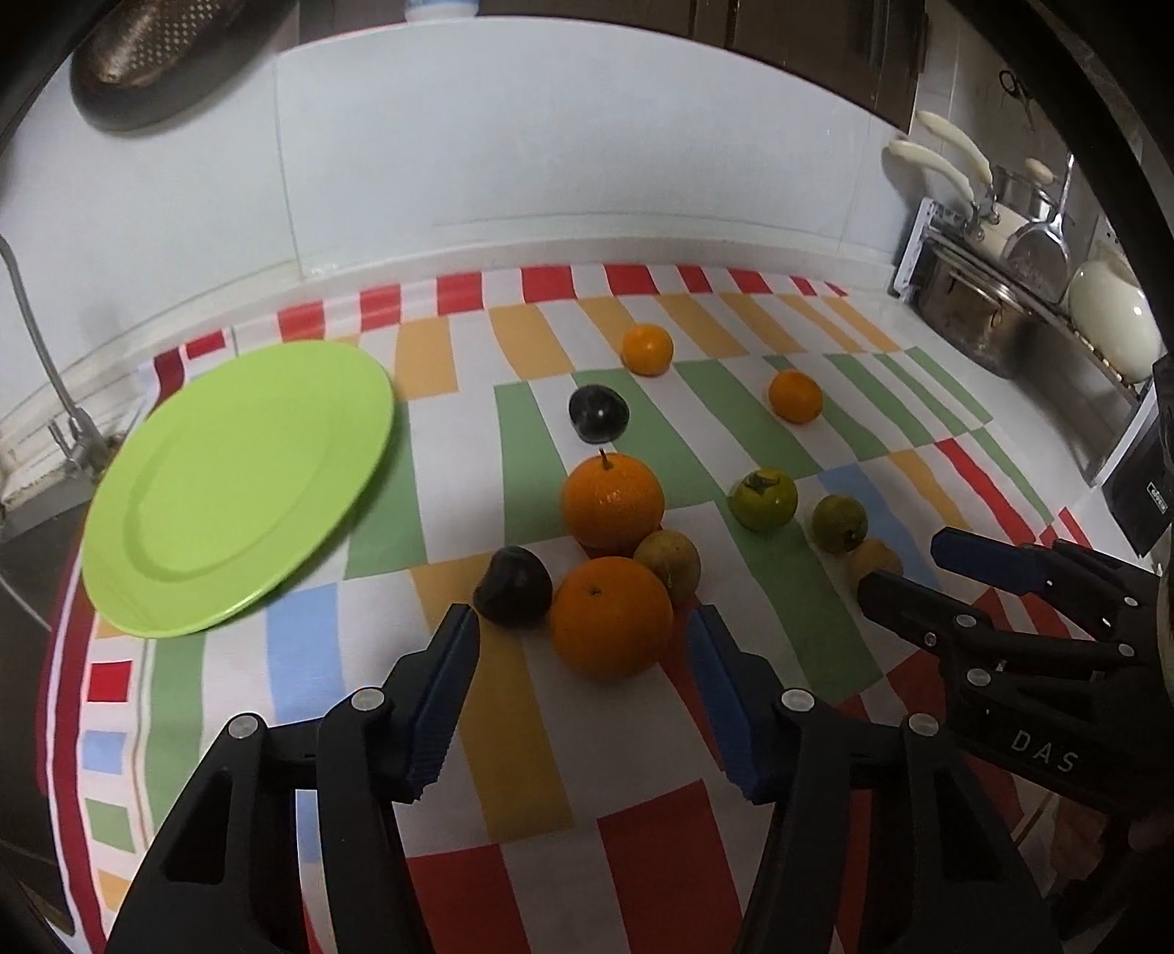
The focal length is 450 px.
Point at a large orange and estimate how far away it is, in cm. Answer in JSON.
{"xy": [609, 610], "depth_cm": 13.2}
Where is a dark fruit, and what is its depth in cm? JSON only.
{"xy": [515, 591], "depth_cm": 14.7}
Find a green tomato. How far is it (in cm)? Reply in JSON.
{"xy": [764, 501], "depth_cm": 18.0}
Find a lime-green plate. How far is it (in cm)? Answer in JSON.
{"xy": [230, 485], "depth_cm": 18.7}
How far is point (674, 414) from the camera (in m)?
0.25
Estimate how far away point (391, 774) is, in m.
0.06
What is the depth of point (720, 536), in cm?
19.2
